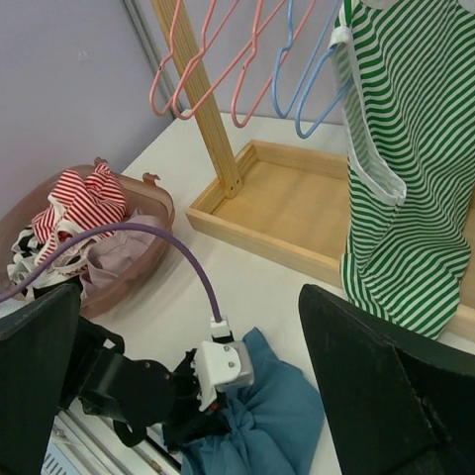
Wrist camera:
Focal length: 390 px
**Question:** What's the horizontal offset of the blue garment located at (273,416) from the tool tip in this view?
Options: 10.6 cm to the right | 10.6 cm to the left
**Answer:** 10.6 cm to the right

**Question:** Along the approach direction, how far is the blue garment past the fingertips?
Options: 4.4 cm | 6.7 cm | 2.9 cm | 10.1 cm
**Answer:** 6.7 cm

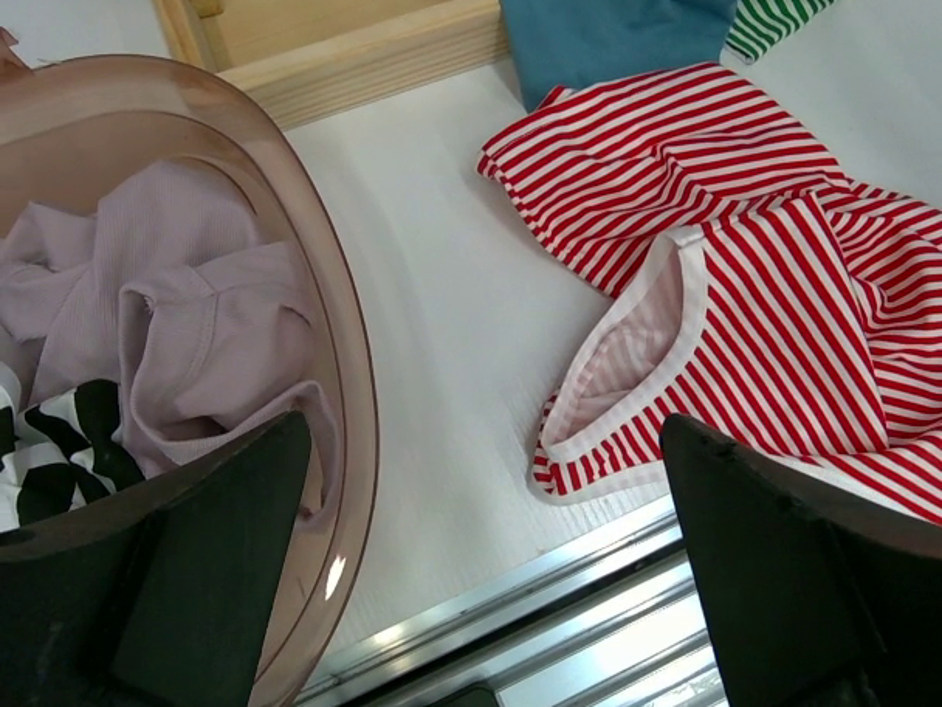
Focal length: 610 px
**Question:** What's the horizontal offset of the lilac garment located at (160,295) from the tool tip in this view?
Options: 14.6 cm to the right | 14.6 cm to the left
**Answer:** 14.6 cm to the left

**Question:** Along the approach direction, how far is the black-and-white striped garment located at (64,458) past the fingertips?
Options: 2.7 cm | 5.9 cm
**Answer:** 5.9 cm

